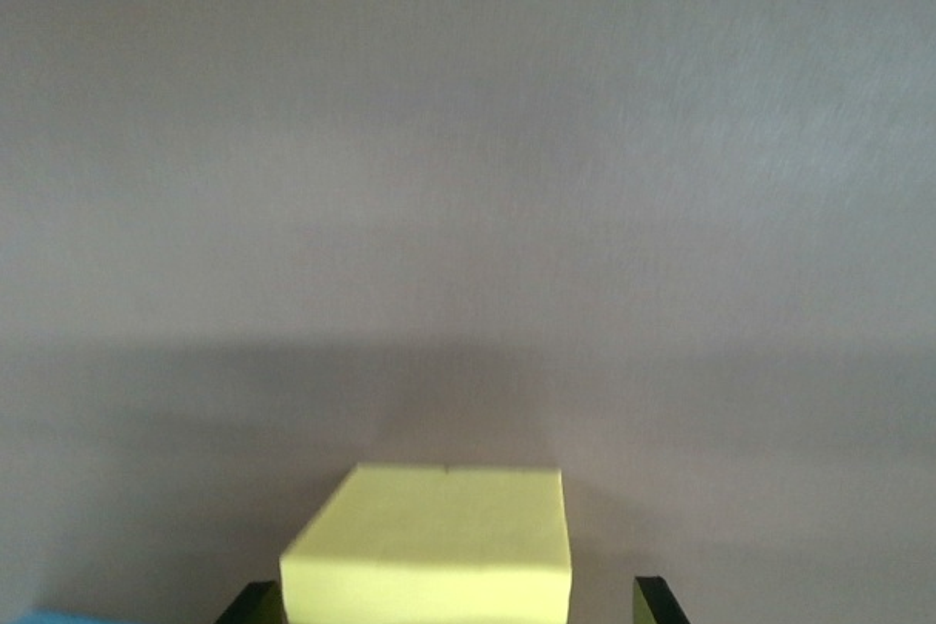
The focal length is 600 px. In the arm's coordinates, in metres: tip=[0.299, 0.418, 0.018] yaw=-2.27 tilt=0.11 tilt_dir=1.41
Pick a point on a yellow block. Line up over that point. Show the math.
Yellow block: at (434, 592)
Going straight down, the gripper lands at: (458, 589)
Error right in the image ≈ 0.003 m
Error up in the image ≈ 0.023 m
Image right, in the arm's axes = (cos(yaw), sin(yaw)) = (cos(-2.27), sin(-2.27)) = (-0.644, -0.765)
Image up, in the arm's axes = (-sin(yaw), cos(yaw)) = (0.765, -0.644)
Move = error right * image right + error up * image up = 0.003 * (-0.644, -0.765) + 0.023 * (0.765, -0.644) = (0.016, -0.017) m
New position = tip + move = (0.299, 0.418) + (0.016, -0.017) = (0.315, 0.401) m
Length of the move = sqrt(0.016^2 + (-0.017)^2) = 0.023 m
Lined up to begin with (within 0.02 m)? 0.023 >= 0.02, so no
